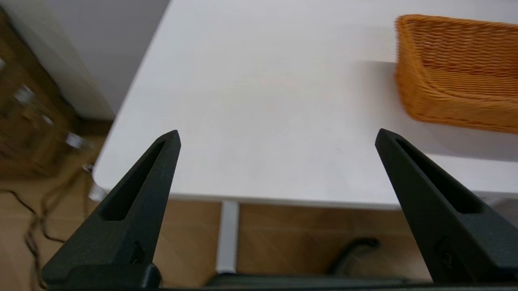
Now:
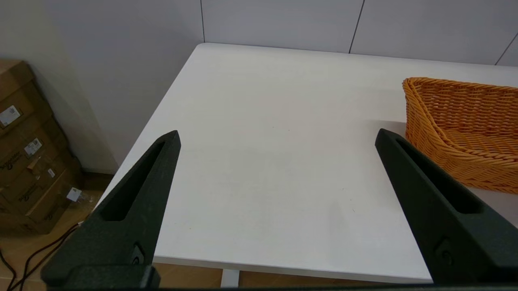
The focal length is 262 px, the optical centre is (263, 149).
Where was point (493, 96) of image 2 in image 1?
[484, 34]
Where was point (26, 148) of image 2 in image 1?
[17, 96]
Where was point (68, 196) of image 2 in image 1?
[68, 142]
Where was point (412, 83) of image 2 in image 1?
[405, 21]
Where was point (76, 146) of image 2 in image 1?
[67, 93]
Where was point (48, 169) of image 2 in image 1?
[44, 117]
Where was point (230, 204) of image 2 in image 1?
[226, 145]
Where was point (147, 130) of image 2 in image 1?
[141, 76]
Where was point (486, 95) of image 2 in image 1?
[478, 32]
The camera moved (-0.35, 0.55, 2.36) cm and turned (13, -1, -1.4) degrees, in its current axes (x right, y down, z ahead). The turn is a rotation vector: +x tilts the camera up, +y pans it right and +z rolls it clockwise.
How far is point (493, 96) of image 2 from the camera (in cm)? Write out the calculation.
Same point in image 1: (484, 34)
Lens distortion: small
Corrected for the turn = (484, 34) rotated by (-13, 1, 1.4) degrees = (479, 103)
Parallax in x = 479 - 493 = -14 px
Pixels from centre = 479 - 263 = 216 px
Depth = (focal length * move right - pixels from centre * move ahead) / parallax = (262 * (-0.35) - 216 * 2.36) / (-14) = (-91.7 - 509.76) / (-14) = -601.46 / (-14) = 43.0 cm
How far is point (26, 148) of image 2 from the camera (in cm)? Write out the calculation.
Same point in image 1: (17, 96)
Lens distortion: small
Corrected for the turn = (17, 96) rotated by (-13, 1, 1.4) degrees = (31, 151)
Parallax in x = 31 - 26 = 5 px, too small to triangulate
Depth ~ 82.7 cm
